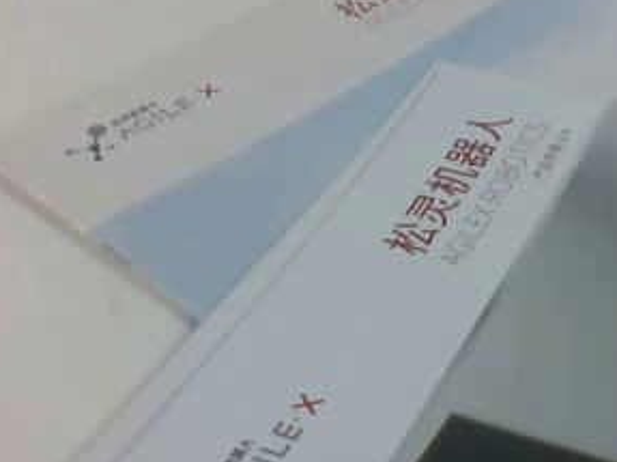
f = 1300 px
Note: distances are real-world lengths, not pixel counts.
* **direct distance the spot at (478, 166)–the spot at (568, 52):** 7 centimetres
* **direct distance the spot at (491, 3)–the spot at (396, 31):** 4 centimetres
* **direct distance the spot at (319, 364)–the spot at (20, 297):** 9 centimetres
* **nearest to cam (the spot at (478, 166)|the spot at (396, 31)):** The spot at (478, 166)
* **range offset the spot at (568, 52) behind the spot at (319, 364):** 11 centimetres
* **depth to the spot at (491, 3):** 47 centimetres
